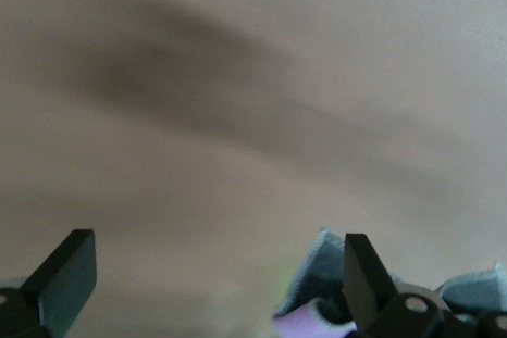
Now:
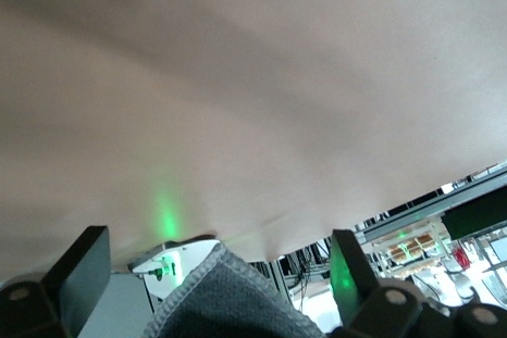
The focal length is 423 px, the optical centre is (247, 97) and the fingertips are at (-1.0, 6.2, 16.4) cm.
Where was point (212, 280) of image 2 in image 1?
[323, 253]
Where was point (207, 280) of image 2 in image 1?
[319, 254]
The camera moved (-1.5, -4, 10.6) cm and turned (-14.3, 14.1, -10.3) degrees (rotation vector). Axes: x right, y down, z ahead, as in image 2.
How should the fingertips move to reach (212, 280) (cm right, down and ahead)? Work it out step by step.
Match in image 1: (323, 253)
Lens distortion: small
Without the rotation = (323, 253) rotated by (14.3, -14.1, 10.3) degrees = (199, 142)
Shift in y = 142 - 280 = -138 px
Pixels from centre = 142 - 97 = 45 px
Depth = (focal length × move down - pixels from centre × move ahead) / shift = (423 × (-4) - 45 × 10.6) / (-138) = (-1692 - 477) / (-138) = -2169 / (-138) = 15.7 cm
Right of the camera = (x - centre x) × depth / focal length = (212 - 247) × 15.7 / 423 = -1.3 cm
Down from the camera = (y - centre y) × depth / focal length = (280 - 97) × 15.7 / 423 = 6.8 cm
Offset = (right, down, depth) - fingertips = (-1.3, 6.8, 15.7) - (-1.0, 6.2, 16.4) = (-0.3, 0.6, -0.7) cm
Between the fingers? yes
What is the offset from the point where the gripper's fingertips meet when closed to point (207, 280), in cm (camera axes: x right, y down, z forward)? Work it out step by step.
Match in image 1: (319, 254)
Lens distortion: small
Without the rotation = (319, 254) rotated by (14.3, -14.1, 10.3) degrees = (195, 142)
Shift in y = 142 - 280 = -138 px
Pixels from centre = 142 - 97 = 45 px
Depth = (focal length × move down - pixels from centre × move ahead) / shift = (423 × (-4) - 45 × 10.6) / (-138) = (-1692 - 477) / (-138) = -2169 / (-138) = 15.7 cm
Right of the camera = (x - centre x) × depth / focal length = (207 - 247) × 15.7 / 423 = -1.5 cm
Down from the camera = (y - centre y) × depth / focal length = (280 - 97) × 15.7 / 423 = 6.8 cm
Offset = (right, down, depth) - fingertips = (-1.5, 6.8, 15.7) - (-1.0, 6.2, 16.4) = (-0.5, 0.6, -0.7) cm
Between the fingers? yes
